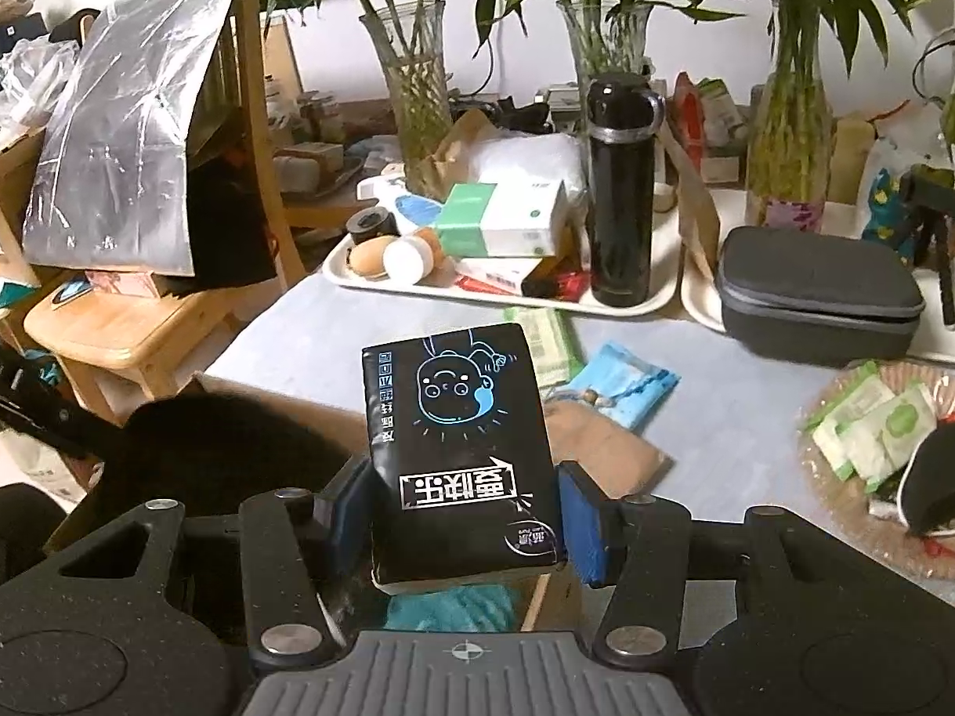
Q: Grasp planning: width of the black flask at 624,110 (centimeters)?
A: 6.0 centimeters.
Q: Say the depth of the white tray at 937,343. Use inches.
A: 18.7 inches.
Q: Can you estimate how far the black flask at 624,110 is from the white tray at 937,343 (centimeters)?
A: 41.3 centimeters.
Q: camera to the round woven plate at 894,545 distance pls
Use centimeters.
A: 32.8 centimeters.
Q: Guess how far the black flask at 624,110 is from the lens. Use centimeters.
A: 47.4 centimeters.
